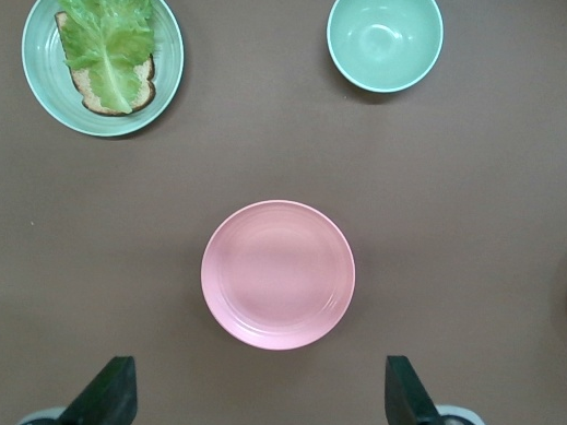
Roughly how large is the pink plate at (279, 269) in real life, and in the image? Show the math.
Real size ≈ 19.7 cm
Edges: (201, 274), (354, 274)
Size in pixels = 354 - 201 = 153 px
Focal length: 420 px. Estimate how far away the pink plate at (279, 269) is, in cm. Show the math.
Distance from the camera = focal length × real size / size in pixels = 420 × 19.7 / 153 = 54.1 cm
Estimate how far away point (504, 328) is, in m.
0.57
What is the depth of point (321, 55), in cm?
53.3
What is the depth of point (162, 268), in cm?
56.5
